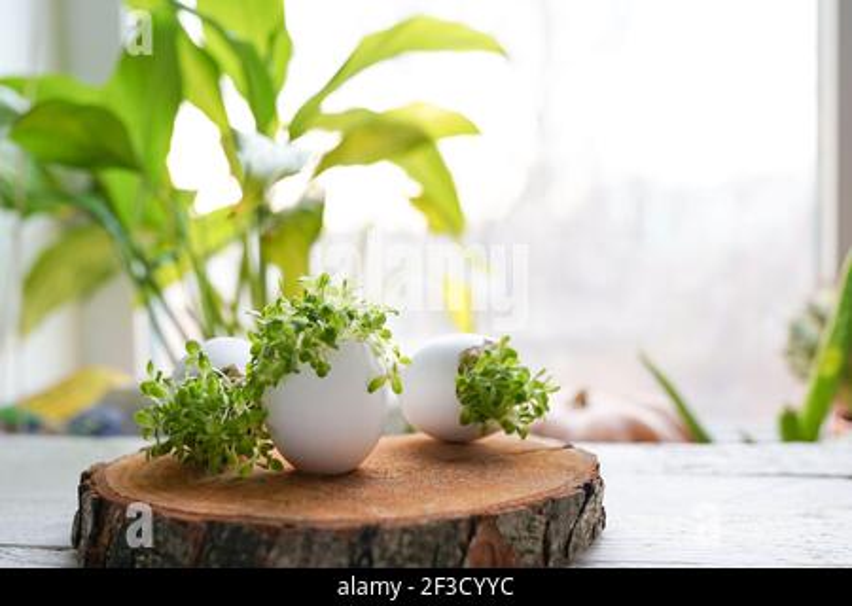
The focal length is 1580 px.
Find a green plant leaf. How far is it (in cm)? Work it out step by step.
Pixel: (394, 48)
Edge pixels: (290, 124), (464, 25)
Size in pixels = sqrt((464 - 290)**2 + (124 - 25)**2) = 200 px
Physical size ~ 11.5 cm
Distance from the camera = focal length * physical size / size in pixels = 1580 * 11.5 / 200 = 90.8 cm
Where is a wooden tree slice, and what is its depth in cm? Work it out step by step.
Pixel: (353, 512)
Edge pixels: (76, 519), (599, 500)
Size in pixels = sqrt((599 - 76)**2 + (519 - 500)**2) = 523 px
Physical size ~ 18.1 cm
Distance from the camera = focal length * physical size / size in pixels = 1580 * 18.1 / 523 = 54.7 cm
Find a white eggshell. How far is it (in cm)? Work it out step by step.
Pixel: (328, 413)
Edge pixels: (290, 463), (373, 356)
Size in pixels = sqrt((373 - 290)**2 + (463 - 356)**2) = 135 px
Physical size ~ 4.9 cm
Distance from the camera = focal length * physical size / size in pixels = 1580 * 4.9 / 135 = 57.3 cm
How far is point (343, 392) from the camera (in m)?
0.577
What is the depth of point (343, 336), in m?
0.578
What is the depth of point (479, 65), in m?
1.255
